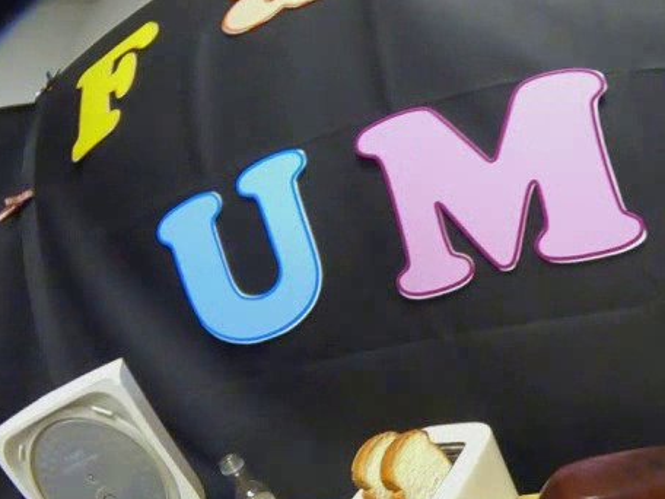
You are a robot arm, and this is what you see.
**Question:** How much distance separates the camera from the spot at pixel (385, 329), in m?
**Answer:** It's roughly 0.683 m from the lens.

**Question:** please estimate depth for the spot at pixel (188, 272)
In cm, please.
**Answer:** 81.5 cm from the camera.

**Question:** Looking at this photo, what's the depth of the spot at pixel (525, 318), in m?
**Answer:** Around 0.592 m.

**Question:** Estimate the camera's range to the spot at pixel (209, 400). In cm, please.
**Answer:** The camera is 83.7 cm from the spot at pixel (209, 400).

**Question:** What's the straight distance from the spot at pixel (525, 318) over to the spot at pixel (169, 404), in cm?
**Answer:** Estimated: 70.4 cm.

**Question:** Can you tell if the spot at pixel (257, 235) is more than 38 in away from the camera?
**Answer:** No

